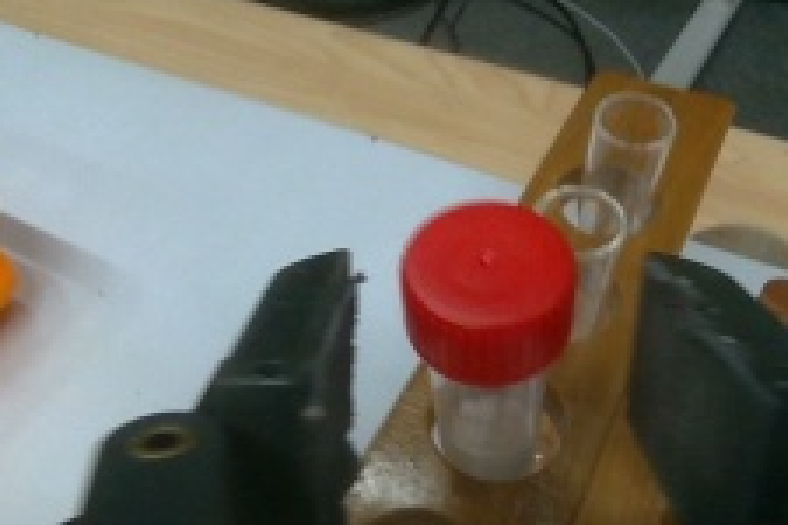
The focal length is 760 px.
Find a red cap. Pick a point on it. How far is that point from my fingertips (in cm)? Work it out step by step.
Where the fingertips would meet: at (479, 319), depth ~ 11.2 cm
Red cap: at (488, 257), depth ~ 8.9 cm
Ahead = object depth - fingertip depth = 8.9 - 11.2 = -2.3 cm
Right of the fingertips ~ -0.1 cm
Down from the fingertips ~ -0.9 cm
Straight-line distance = sqrt(ahead**2 + right**2 + down**2) = sqrt((-2.3)**2 + (-0.1)**2 + (-0.9)**2) = 2.5 cm
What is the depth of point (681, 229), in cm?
15.7
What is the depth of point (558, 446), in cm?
12.4
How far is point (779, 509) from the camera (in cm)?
7.1
